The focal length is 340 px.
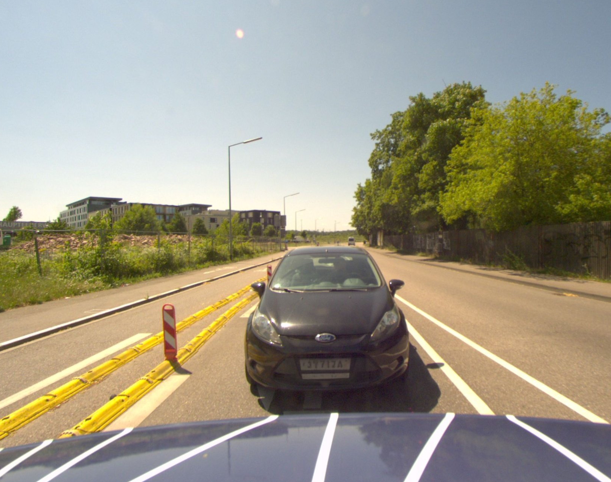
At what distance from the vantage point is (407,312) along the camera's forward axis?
297 inches

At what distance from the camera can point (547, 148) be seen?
45.0 feet

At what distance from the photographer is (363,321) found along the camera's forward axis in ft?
11.0

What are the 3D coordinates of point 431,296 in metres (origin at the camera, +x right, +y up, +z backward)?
(3.81, -1.64, -9.87)

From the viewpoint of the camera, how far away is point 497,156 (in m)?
14.0

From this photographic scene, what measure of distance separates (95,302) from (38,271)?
5.88m

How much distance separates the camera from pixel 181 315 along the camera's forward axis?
8.30 meters

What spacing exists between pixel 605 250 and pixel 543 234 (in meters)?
3.09

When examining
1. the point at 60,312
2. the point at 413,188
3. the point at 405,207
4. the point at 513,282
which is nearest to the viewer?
the point at 60,312

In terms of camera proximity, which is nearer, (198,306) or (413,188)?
(198,306)

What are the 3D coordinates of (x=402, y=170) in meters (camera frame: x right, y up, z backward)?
(7.08, 5.09, -24.00)

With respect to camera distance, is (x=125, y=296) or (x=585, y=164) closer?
(x=125, y=296)

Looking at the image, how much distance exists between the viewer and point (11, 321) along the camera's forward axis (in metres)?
7.85

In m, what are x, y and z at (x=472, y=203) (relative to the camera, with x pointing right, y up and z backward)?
(7.34, 1.63, -14.25)

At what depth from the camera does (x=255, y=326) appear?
3484 millimetres

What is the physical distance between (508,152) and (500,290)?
6.66 meters

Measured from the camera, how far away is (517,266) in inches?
577

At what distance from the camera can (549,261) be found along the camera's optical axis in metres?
13.4

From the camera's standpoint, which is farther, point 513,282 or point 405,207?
point 405,207

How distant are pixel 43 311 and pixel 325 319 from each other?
8.51 meters

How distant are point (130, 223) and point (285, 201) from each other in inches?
1284

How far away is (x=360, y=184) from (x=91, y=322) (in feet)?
196

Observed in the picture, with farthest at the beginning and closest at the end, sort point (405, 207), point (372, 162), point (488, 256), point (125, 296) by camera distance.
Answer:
1. point (372, 162)
2. point (405, 207)
3. point (488, 256)
4. point (125, 296)
